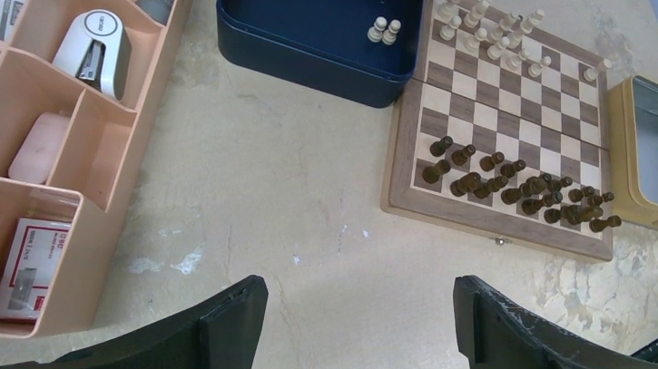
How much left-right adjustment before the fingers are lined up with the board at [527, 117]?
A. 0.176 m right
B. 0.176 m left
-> A
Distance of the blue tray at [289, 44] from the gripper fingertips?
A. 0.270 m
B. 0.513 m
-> A
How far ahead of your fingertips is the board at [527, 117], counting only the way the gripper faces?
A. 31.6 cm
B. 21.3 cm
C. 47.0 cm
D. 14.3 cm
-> A
